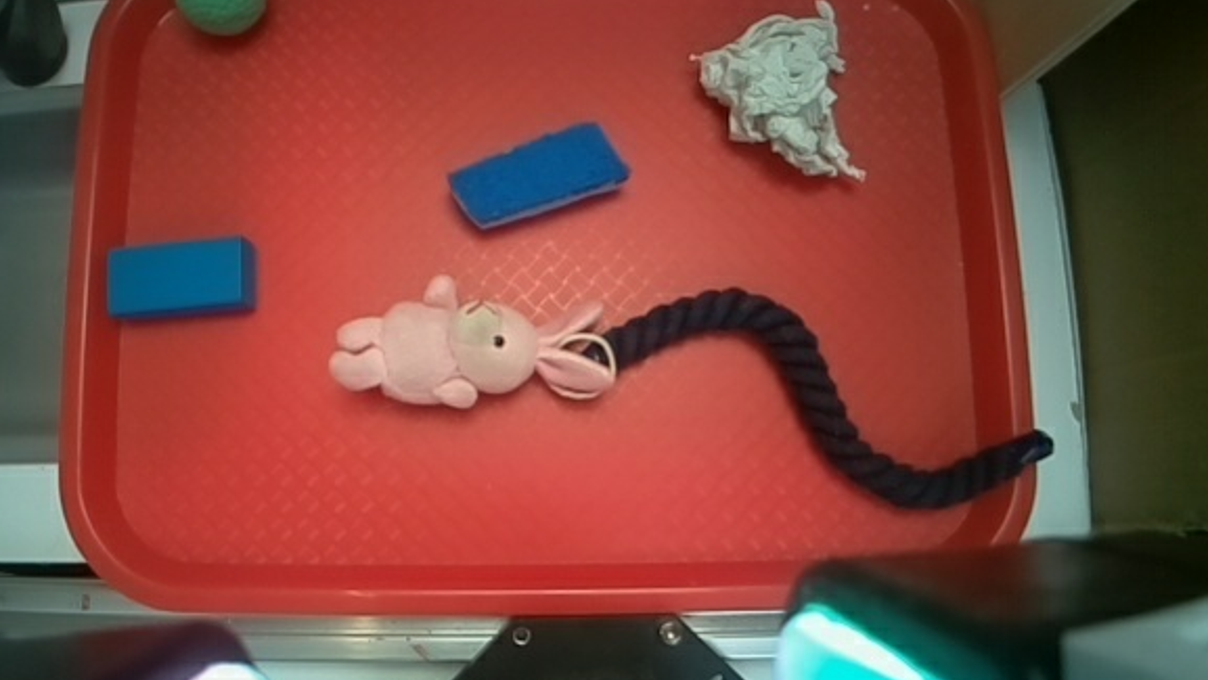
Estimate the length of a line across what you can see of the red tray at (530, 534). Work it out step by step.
Real span ~ 40.2 cm
Edges: (72, 270), (1018, 270)
Apparent span = 1018 - 72 = 946 px
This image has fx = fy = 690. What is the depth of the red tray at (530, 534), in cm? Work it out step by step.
Distance from the camera = focal length * real span / apparent span = 690 * 40.2 / 946 = 29.3 cm
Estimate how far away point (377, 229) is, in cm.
29.4
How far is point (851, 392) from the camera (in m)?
0.292
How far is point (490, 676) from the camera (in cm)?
25.7
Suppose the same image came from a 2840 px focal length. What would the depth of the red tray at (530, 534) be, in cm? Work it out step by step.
Distance from the camera = focal length * real span / apparent span = 2840 * 40.2 / 946 = 120.7 cm
